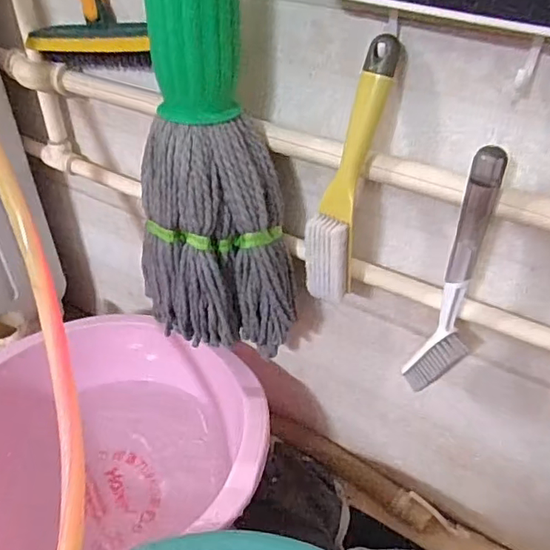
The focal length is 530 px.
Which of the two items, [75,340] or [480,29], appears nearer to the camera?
[480,29]

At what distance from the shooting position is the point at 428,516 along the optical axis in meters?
0.684

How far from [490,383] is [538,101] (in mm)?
298

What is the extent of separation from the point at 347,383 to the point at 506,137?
379 millimetres

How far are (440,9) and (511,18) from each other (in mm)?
49

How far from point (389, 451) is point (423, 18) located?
52.9cm

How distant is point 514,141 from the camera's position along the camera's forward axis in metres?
0.419

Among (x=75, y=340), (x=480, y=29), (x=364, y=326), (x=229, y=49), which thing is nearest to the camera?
(x=480, y=29)

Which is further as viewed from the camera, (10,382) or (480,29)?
(10,382)

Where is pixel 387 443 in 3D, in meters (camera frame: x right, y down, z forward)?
(0.151, 0.226, 0.705)

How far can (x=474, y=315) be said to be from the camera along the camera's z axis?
495 millimetres

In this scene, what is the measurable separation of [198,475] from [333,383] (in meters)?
0.236

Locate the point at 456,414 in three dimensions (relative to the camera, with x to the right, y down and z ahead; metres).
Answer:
(0.211, 0.163, 0.612)

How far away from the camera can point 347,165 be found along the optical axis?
44.9 centimetres

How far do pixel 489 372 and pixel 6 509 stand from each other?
0.608 meters

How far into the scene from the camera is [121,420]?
776 mm

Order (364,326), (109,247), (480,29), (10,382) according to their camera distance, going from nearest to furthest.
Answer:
(480,29), (364,326), (10,382), (109,247)

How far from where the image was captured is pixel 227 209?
502mm

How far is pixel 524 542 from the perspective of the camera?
684 millimetres

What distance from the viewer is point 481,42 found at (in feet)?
1.295

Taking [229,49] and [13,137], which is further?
[13,137]

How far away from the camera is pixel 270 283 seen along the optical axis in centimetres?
53.3

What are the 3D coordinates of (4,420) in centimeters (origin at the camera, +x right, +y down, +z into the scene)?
(-35.2, 19.0, 68.7)
